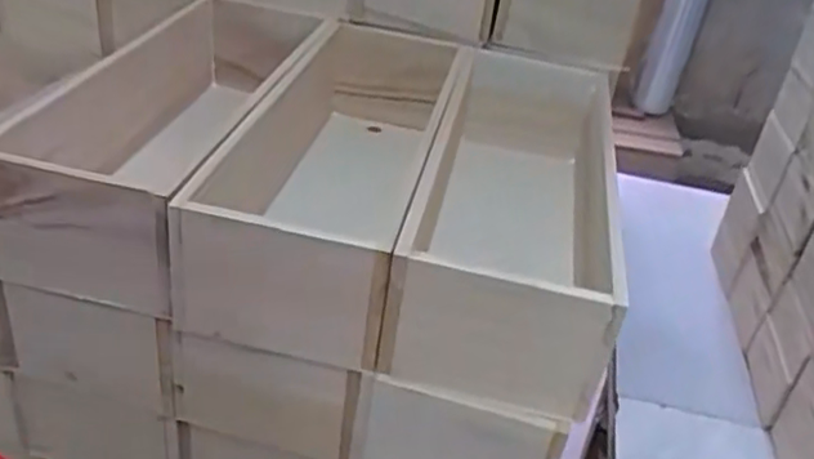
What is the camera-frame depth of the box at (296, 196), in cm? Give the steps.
Edges: (349, 26), (256, 348)
True size across the view ≈ 25.4 cm
Size in pixels = √((349 - 256)² + (348 - 26)²) = 335 px
Focal length ≈ 760 px
Distance = focal length · true size / size in pixels = 760 · 25.4 / 335 = 57.6 cm
